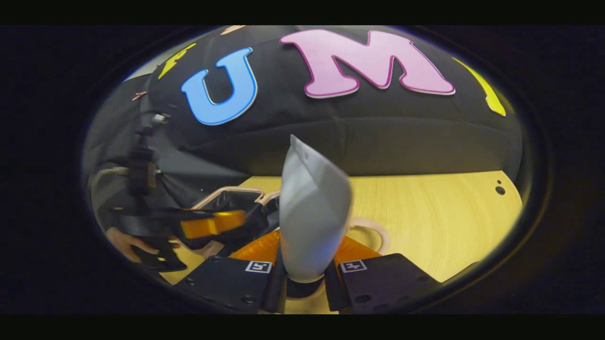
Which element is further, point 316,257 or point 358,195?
point 358,195

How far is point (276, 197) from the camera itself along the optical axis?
0.399 metres

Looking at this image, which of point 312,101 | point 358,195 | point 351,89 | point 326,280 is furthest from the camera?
point 358,195

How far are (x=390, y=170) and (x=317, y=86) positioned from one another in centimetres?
33.2

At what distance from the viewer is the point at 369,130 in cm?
30.0

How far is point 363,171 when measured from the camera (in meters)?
0.411

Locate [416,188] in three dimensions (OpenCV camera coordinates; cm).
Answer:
(32.1, 2.3, 30.1)

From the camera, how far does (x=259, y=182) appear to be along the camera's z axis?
0.580 m

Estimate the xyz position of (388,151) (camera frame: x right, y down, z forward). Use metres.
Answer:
(0.232, -0.091, 0.325)

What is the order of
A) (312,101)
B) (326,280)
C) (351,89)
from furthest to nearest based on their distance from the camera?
1. (312,101)
2. (351,89)
3. (326,280)

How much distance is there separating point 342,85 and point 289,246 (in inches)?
13.25

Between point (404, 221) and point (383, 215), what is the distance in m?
0.057

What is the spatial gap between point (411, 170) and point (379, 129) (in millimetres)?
191

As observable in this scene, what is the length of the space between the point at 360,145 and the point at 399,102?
18.2cm

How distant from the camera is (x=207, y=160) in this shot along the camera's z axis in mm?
506

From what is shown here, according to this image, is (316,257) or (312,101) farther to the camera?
(312,101)

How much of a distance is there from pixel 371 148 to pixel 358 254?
13.10 inches

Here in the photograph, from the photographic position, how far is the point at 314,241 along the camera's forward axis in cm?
6.3

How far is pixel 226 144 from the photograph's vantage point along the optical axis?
0.479 metres

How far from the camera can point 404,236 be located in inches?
7.88

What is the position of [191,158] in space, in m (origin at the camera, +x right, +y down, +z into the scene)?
(-0.493, -0.113, 0.469)

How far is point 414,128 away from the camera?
0.240 m

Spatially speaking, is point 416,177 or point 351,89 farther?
point 416,177
